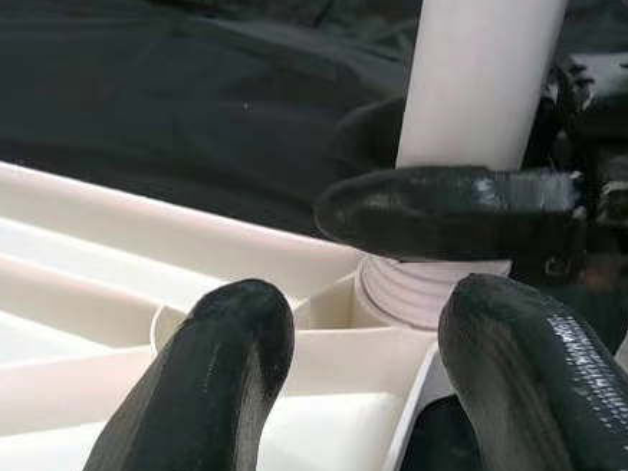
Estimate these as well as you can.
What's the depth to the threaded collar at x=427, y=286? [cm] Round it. 18 cm
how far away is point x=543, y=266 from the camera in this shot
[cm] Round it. 17 cm
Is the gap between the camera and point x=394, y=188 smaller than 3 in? no
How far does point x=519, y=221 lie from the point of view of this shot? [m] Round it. 0.15 m
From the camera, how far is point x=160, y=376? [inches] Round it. 3 in
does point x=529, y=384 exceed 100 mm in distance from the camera no
